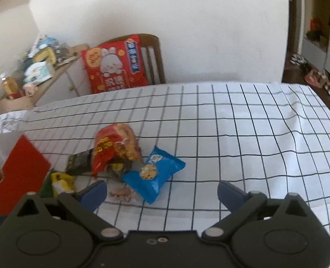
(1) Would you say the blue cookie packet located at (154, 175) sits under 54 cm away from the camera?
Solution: Yes
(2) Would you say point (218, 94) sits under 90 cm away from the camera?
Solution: Yes
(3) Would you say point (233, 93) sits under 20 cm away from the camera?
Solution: No
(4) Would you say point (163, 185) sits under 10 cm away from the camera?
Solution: No
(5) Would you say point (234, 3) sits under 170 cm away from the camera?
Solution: Yes
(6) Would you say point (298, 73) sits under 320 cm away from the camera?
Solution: Yes
